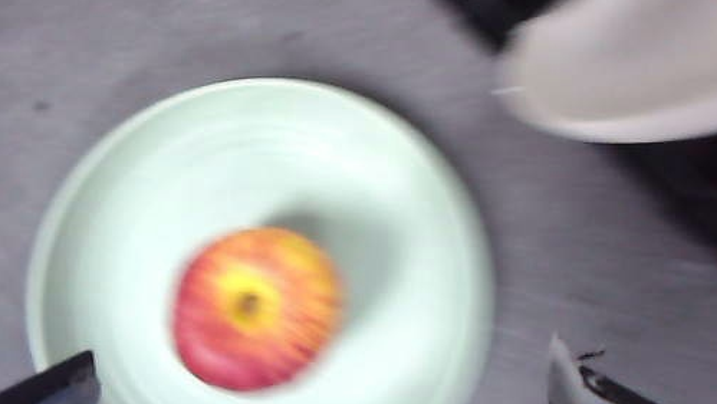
Moving the plate near x=227, y=157 away from the photo's centre by pushing: which side is the pusher on, right or left? right
I want a half-size crop that excludes the part of the plate near x=227, y=157. Which half do I discard, right or left? left
